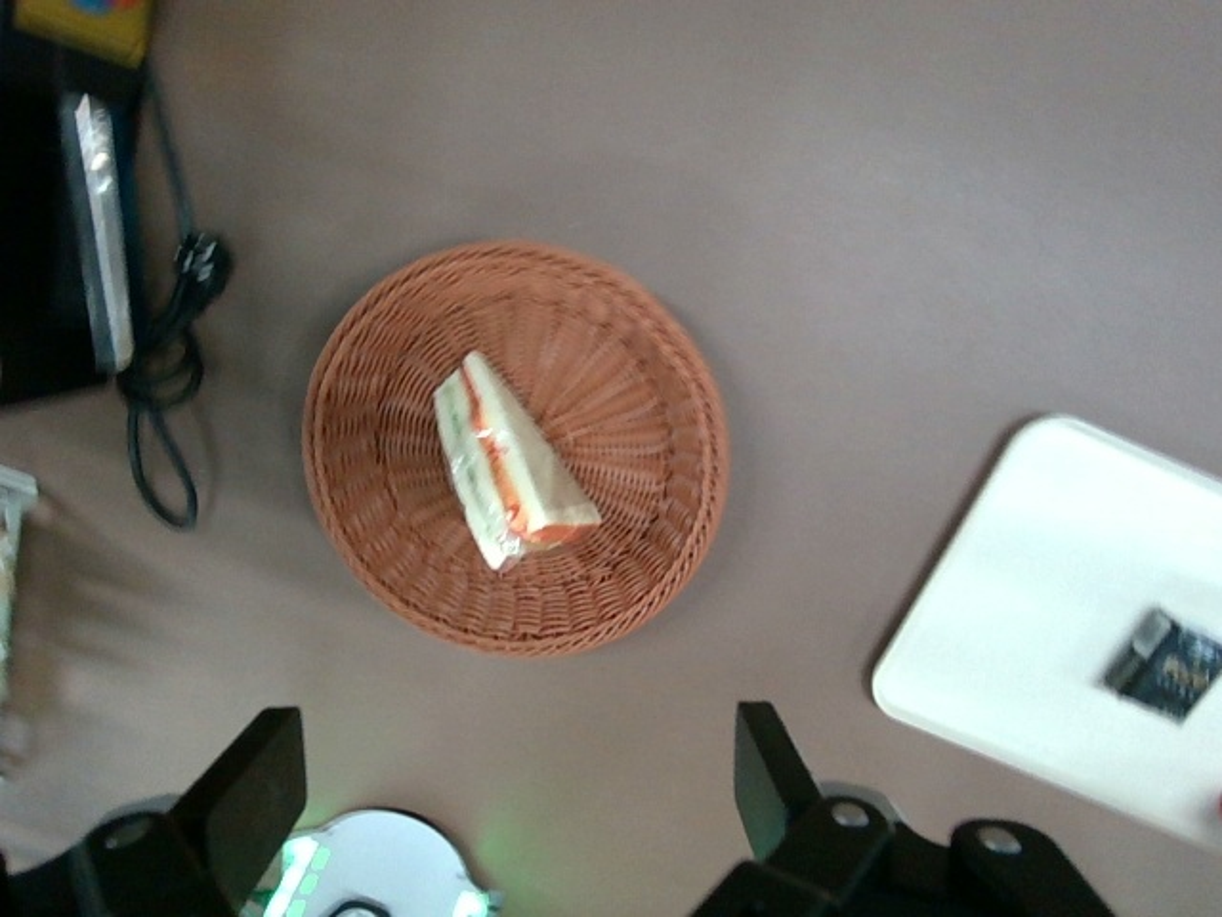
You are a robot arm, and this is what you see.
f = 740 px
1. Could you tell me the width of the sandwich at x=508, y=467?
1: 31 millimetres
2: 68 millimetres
2
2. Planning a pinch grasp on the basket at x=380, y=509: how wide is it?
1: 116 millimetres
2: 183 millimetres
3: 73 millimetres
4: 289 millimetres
4
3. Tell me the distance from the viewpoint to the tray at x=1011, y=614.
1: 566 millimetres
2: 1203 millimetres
1
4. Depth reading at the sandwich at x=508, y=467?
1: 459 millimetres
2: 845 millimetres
1
